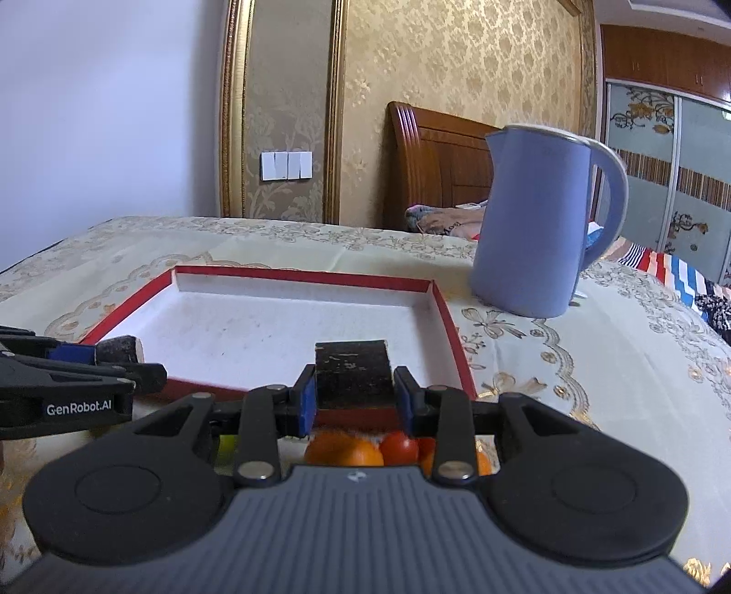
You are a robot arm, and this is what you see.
Input: Tell me how far into the scene point [592, 72] sits, measured from the camera.
[A] 192.8 centimetres
[B] 107.6 centimetres
Output: [A]
Input: Which of point [272, 429] or point [467, 161] is the shorter distance from the camera?
[A] point [272, 429]
[B] point [467, 161]
Output: [A]
Input: Could you estimate how far point [640, 311] is from the camera?
[A] 156.6 centimetres
[B] 79.7 centimetres
[C] 40.6 centimetres
[D] 20.7 centimetres
Output: [C]
Input: How far off is point [469, 550] from whoever took this picture?
[A] 7.9 centimetres
[B] 3.7 centimetres
Output: [B]
Input: Calculate the distance from point [272, 429] to point [640, 311].
[A] 58.4 centimetres
[B] 34.9 centimetres
Output: [A]
Input: From point [592, 72], how far is point [223, 147]?
[A] 299.8 centimetres
[B] 519.7 centimetres
Output: [A]
Input: does the camera sit more than 200 centimetres from point [469, 99]
[A] Yes
[B] No
Output: [B]
Input: Point [223, 147] — depth?
[A] 132.7 centimetres
[B] 89.8 centimetres
Output: [B]
